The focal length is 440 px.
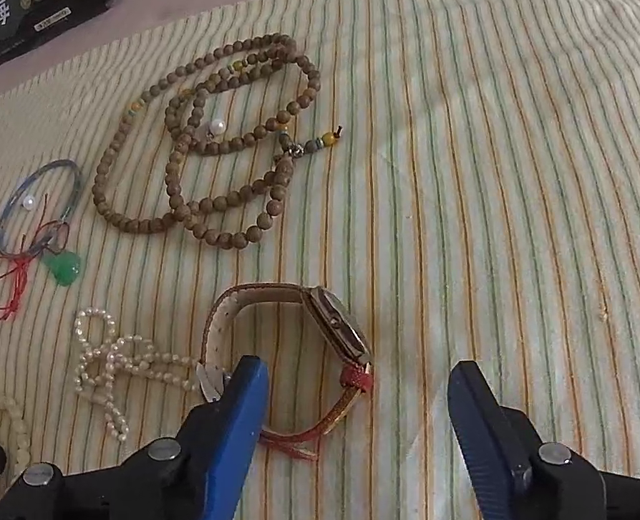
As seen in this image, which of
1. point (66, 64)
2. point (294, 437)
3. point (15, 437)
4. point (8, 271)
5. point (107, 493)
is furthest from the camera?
point (66, 64)

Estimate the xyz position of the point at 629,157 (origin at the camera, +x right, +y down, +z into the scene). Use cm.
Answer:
(14.4, -4.8, 16.5)

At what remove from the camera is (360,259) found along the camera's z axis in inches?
6.70

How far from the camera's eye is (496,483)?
7.3cm

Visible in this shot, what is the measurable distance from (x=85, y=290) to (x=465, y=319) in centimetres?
17.0

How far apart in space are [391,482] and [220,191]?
0.14 m

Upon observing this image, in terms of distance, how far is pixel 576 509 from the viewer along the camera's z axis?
5.5 cm

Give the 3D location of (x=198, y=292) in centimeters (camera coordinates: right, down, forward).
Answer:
(-5.1, 1.4, 17.9)

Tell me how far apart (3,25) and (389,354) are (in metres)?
0.48

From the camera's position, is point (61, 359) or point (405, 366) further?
point (61, 359)

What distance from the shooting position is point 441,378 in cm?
14.6

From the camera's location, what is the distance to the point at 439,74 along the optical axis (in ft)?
0.67

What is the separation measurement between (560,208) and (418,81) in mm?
95

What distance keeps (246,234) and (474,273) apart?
0.09 meters

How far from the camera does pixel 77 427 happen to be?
0.16m

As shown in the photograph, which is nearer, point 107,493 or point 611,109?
point 107,493

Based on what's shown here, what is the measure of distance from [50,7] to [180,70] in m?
0.23

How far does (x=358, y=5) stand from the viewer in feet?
0.80

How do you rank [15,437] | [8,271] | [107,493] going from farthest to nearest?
[8,271] → [15,437] → [107,493]

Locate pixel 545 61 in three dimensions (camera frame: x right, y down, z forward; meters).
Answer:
(0.119, -0.106, 0.196)

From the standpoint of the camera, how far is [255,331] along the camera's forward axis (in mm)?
167

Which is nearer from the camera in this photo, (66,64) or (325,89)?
(325,89)

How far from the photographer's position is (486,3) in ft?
0.74
